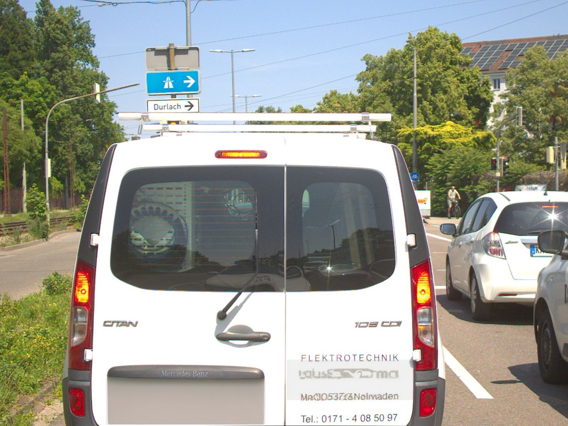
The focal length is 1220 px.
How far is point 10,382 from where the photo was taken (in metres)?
8.11

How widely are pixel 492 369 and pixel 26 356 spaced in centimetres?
402

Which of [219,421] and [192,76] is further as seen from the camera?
[192,76]

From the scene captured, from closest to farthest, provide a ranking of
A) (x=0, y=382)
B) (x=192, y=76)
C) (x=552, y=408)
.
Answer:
(x=0, y=382), (x=552, y=408), (x=192, y=76)

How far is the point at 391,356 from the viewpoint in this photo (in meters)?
5.30

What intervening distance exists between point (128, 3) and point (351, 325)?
25.8 metres

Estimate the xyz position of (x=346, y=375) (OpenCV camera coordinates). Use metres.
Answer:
(0.27, 0.70, 5.28)

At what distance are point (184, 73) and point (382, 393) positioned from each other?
73.2 feet

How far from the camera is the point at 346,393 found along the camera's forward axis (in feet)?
17.3

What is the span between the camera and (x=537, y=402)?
8.86 metres

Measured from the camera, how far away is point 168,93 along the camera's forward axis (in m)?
27.1

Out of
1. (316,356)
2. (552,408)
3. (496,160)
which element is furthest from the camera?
(496,160)

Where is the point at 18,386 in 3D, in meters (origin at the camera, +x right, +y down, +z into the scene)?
(-1.75, 1.14, 8.04)

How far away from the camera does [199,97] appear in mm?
29351

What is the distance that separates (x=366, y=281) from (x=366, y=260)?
470 mm

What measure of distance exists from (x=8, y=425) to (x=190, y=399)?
7.88 feet

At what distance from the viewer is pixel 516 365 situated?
35.4 feet

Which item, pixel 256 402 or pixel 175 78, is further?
pixel 175 78

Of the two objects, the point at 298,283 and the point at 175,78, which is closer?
the point at 298,283

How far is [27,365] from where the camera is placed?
29.1 feet

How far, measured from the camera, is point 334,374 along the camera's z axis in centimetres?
525

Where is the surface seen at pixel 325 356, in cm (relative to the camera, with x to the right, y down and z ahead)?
(18, 61, 524)

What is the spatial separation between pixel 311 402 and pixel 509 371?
5.42 m
